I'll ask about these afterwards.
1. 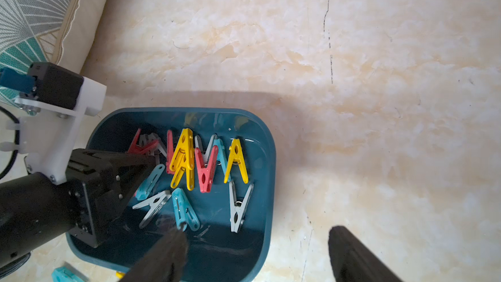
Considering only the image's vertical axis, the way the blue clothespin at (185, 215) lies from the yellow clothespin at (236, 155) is down.
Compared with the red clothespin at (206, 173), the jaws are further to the right in the image.
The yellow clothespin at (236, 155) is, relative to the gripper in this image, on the left.
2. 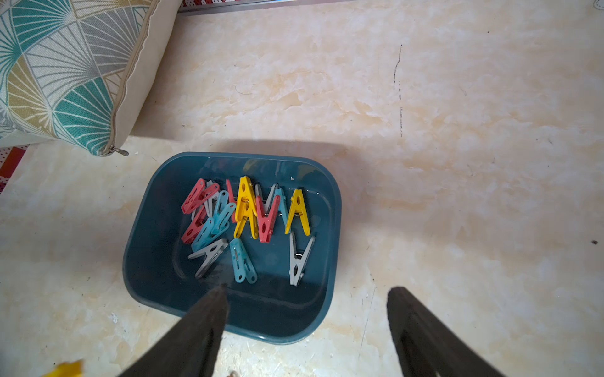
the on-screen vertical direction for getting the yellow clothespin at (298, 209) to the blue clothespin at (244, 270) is down
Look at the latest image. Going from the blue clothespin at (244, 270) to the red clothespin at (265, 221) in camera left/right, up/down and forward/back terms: 2.5 centimetres right, 5.4 centimetres up and 0.2 centimetres forward.
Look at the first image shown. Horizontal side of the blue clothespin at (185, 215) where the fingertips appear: right
